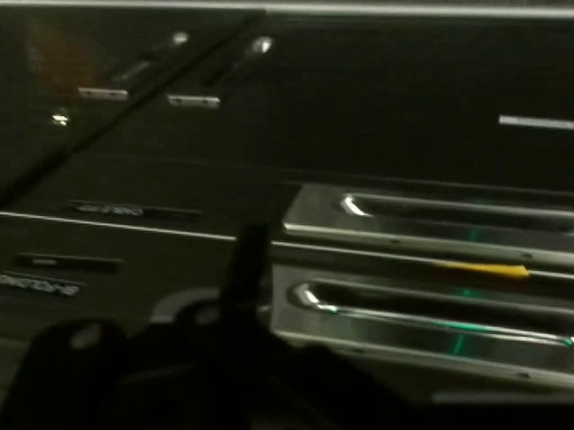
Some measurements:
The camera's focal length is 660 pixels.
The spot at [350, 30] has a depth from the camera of eight hundred three millimetres.
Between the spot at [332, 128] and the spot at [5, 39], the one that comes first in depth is the spot at [332, 128].
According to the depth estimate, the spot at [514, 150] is four hundred seventy-nine millimetres from the camera.
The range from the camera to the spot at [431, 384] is two hundred seventy-six millimetres.
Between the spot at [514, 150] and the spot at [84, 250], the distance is three hundred six millimetres.
